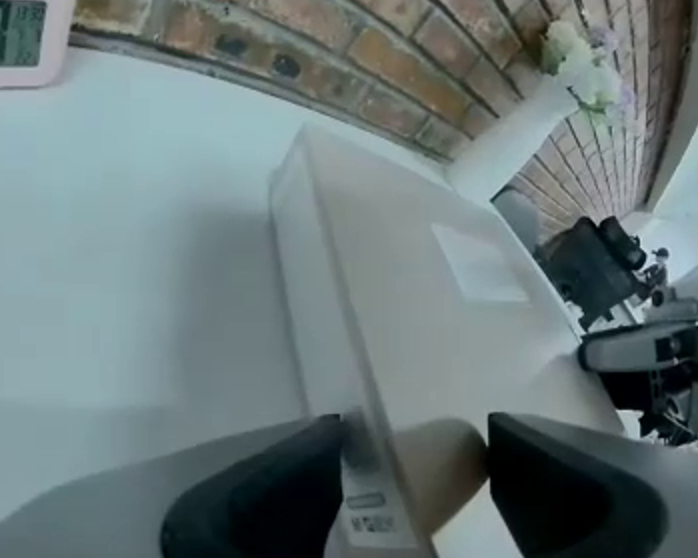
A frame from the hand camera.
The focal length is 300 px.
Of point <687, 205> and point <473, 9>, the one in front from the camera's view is point <473, 9>.
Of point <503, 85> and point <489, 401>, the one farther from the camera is point <503, 85>.
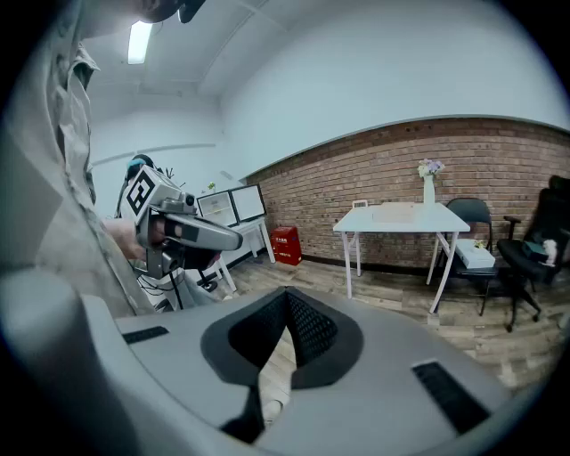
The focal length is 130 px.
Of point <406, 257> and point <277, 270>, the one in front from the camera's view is point <406, 257>.
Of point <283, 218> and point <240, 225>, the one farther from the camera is point <283, 218>.
